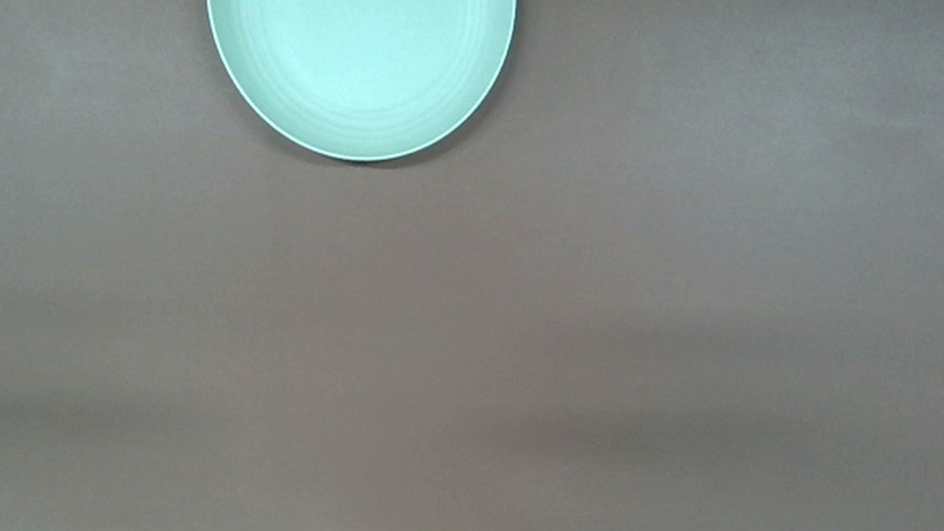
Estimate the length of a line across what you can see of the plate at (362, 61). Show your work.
Physical span ≈ 20.9 cm
Edge pixels: (224, 62), (502, 62)
Apparent span = 502 − 224 = 278 px
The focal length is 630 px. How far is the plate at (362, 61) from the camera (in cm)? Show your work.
Depth = focal length × physical span ÷ apparent span = 630 × 20.9 ÷ 278 = 47.4 cm
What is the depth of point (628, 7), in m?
0.485
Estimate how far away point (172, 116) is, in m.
0.500
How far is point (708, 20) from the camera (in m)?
0.488
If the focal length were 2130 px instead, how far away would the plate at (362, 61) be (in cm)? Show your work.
Depth = focal length × physical span ÷ apparent span = 2130 × 20.9 ÷ 278 = 160.1 cm
